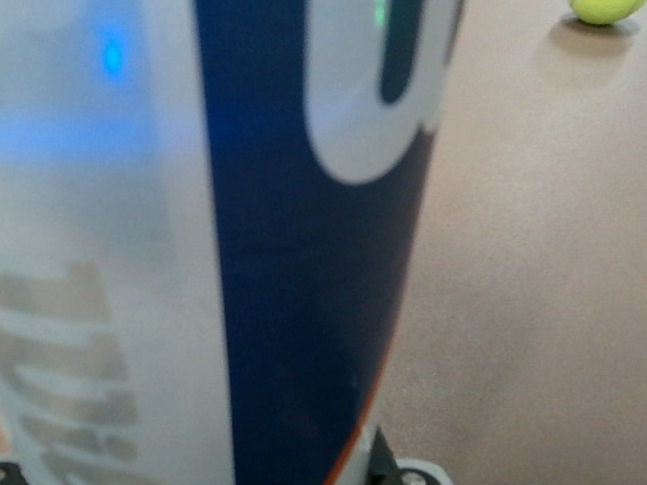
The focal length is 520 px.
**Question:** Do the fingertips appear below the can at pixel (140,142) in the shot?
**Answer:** Yes

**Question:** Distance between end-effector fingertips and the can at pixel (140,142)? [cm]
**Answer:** About 12.8 cm

